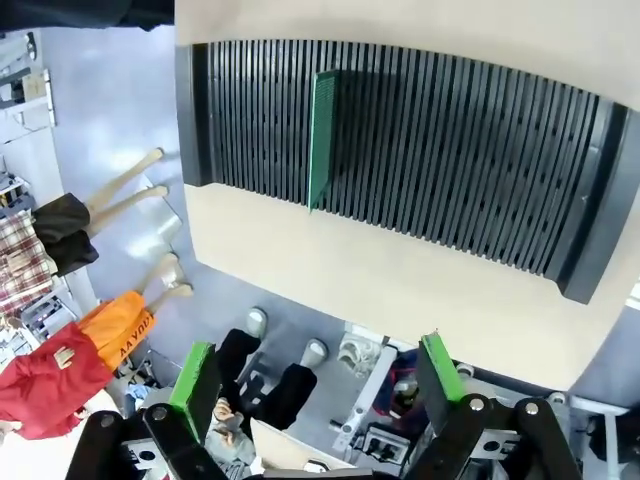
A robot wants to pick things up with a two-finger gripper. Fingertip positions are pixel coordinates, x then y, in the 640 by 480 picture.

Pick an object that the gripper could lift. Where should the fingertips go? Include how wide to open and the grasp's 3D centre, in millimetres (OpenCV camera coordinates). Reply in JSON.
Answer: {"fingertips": [[307, 132], [344, 137]], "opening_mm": 37, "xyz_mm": [5, -99, 314]}

